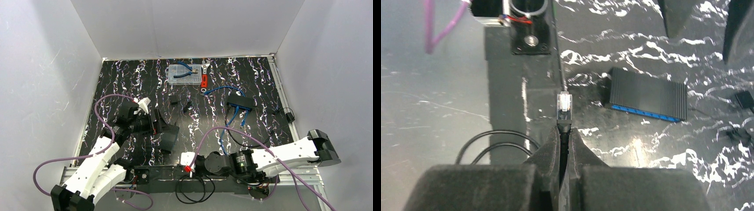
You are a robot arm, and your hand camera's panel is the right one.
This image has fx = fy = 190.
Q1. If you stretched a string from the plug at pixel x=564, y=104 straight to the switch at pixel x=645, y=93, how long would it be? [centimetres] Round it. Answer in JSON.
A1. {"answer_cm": 22}

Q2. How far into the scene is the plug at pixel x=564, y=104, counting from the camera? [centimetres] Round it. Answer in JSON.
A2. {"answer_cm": 14}

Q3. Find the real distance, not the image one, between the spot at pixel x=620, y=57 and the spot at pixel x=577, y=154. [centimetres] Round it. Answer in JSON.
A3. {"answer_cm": 30}

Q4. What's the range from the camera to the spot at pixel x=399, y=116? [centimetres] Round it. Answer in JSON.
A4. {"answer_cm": 27}

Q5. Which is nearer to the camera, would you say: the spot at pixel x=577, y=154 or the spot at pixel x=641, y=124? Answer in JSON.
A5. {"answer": "spot at pixel x=577, y=154"}

